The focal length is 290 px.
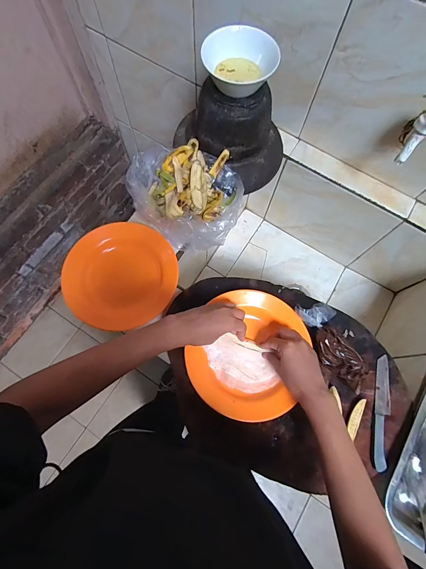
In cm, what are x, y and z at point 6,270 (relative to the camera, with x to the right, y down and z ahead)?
(-72.8, -5.0, 102.8)

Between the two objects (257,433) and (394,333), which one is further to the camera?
(394,333)

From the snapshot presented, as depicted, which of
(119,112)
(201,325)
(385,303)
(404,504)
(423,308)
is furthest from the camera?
(119,112)

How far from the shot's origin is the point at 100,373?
1.135ft

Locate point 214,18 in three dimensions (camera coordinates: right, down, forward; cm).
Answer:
(0.3, -52.8, 57.9)

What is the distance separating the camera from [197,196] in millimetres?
572

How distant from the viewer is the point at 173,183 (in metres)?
0.584

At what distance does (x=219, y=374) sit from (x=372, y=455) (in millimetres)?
278

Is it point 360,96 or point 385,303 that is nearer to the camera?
point 360,96

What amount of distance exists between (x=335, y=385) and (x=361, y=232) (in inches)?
16.99

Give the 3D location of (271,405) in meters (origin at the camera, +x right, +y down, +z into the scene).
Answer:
(0.095, 0.196, 0.471)

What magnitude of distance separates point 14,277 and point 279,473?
1094mm

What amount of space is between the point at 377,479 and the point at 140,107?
3.646ft

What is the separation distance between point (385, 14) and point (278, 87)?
0.213m

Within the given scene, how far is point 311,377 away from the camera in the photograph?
40.9 centimetres

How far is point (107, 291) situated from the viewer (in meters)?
0.568

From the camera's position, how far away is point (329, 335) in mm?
510

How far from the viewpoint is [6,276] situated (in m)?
1.042

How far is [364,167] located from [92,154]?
36.47 inches

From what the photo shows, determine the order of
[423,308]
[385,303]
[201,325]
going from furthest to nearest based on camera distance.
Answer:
[385,303], [423,308], [201,325]

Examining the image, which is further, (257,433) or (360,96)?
(360,96)

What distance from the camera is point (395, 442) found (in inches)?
18.98

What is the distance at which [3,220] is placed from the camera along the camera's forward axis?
92.9cm
